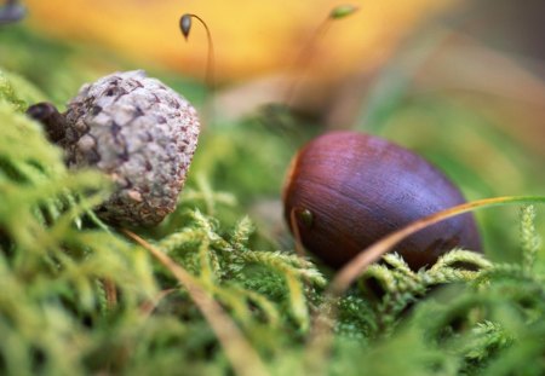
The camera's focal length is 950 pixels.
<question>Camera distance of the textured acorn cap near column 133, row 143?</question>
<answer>Somewhere near 8.8 cm.</answer>
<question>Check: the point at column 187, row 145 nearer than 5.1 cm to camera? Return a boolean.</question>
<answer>false</answer>
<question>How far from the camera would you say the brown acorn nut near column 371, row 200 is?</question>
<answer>9.6 cm.</answer>
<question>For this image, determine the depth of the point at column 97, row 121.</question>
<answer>The point at column 97, row 121 sits about 8.8 cm away.</answer>
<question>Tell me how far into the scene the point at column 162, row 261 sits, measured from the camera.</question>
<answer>That's 8.5 cm.</answer>
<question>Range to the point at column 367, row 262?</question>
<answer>8.6 cm or so.</answer>
